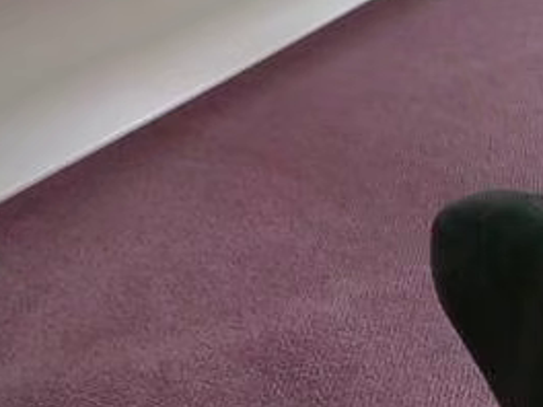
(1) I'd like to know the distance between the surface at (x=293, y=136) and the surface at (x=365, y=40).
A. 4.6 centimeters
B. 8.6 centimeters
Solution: B
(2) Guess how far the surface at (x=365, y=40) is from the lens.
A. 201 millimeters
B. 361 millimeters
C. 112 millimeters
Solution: B
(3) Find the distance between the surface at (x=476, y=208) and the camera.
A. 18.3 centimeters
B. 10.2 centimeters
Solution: B
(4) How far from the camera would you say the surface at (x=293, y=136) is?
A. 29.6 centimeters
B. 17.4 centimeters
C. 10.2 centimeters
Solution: A
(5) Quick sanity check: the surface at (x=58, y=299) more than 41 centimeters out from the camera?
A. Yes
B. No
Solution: B
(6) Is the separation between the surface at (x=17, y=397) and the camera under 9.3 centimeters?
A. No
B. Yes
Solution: A
